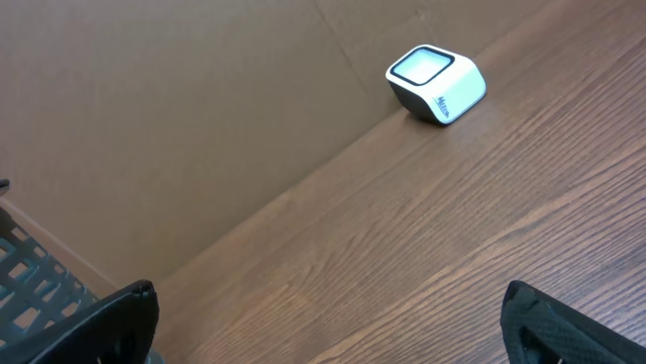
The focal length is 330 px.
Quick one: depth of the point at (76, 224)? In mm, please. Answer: 614 mm.
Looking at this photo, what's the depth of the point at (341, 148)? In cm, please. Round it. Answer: 64 cm.
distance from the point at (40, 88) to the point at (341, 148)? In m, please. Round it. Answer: 0.51 m.
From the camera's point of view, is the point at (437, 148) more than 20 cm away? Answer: Yes.
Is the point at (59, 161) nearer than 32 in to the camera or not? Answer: Yes.
